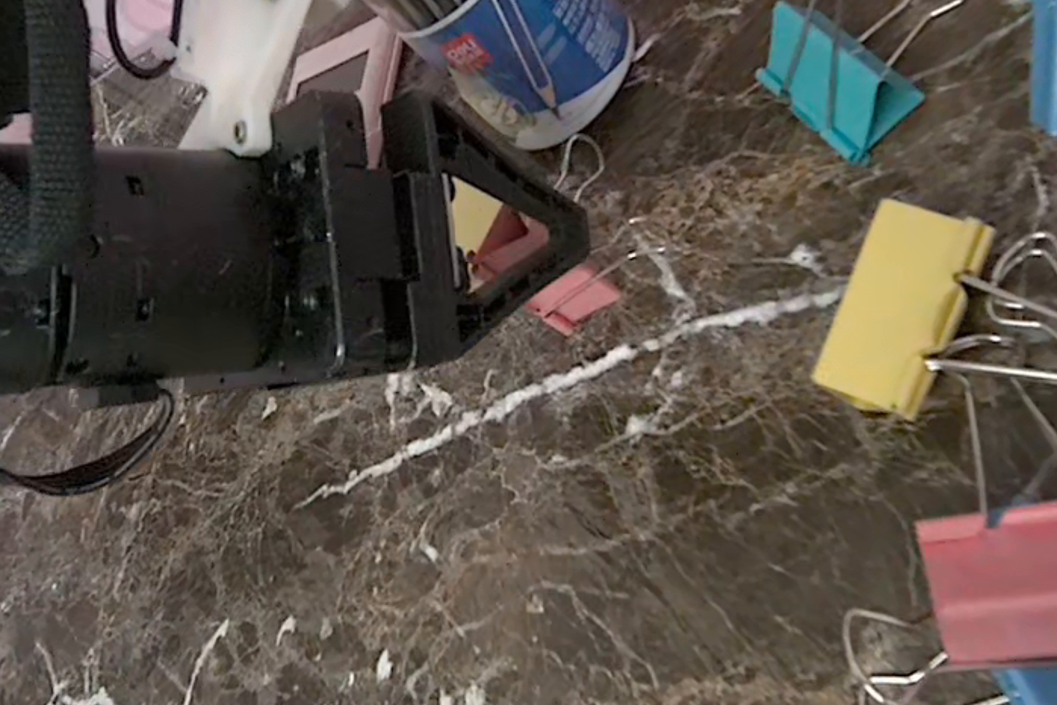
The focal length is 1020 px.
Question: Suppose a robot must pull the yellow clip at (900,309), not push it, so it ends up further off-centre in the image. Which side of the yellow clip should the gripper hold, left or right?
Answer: Right

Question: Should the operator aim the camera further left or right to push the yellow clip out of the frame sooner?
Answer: Left

